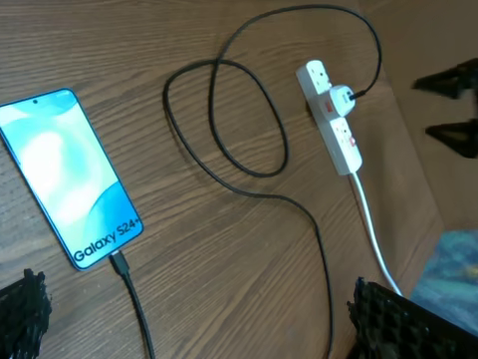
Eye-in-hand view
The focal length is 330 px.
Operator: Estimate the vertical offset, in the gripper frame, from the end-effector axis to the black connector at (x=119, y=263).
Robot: 13.4 centimetres down.
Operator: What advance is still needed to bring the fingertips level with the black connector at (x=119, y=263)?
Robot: 16.9 centimetres.
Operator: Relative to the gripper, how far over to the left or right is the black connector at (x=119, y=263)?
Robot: 7.8 centimetres left.
